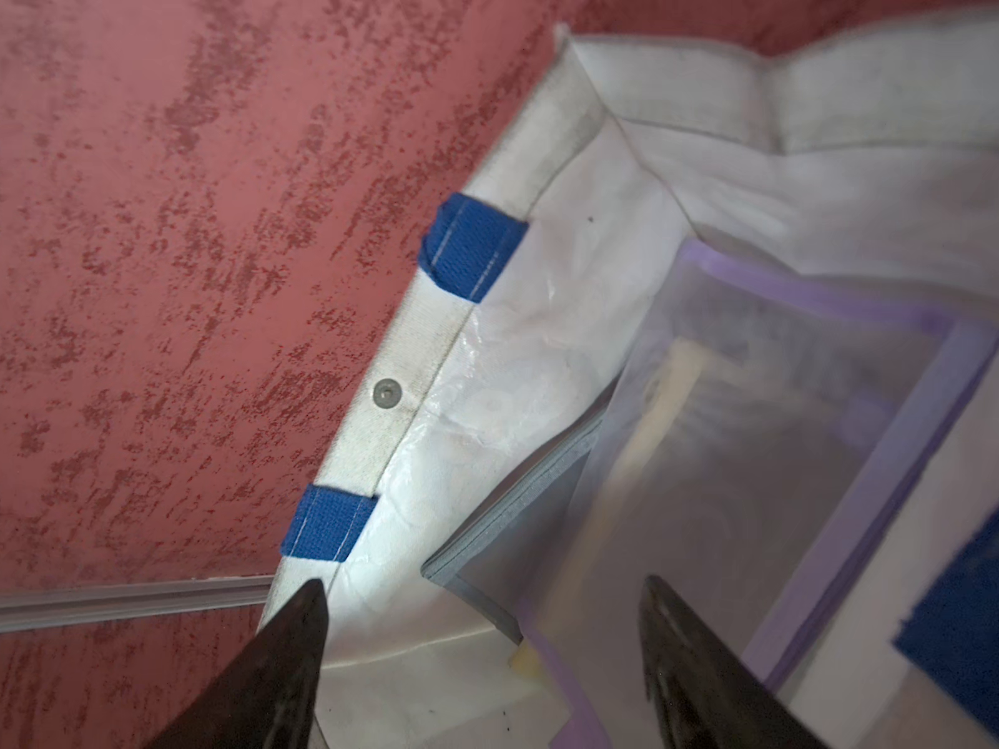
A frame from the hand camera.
Query: Relative to the gripper, how far over to the left or right is the canvas bag located at [538, 305]?
Result: right by 2.9cm
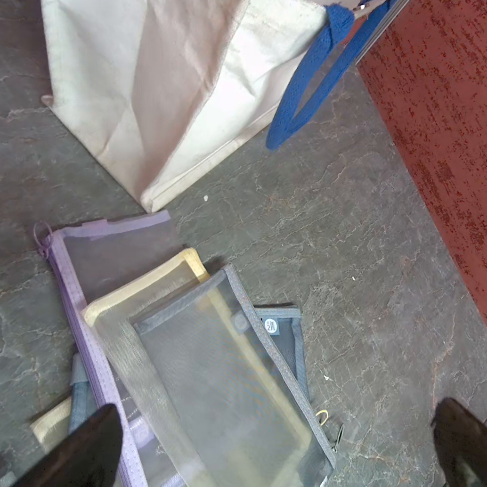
Query: Relative to the gripper, how far over to the left or right is the bag located at [149, 78]?
Result: left by 10.6cm
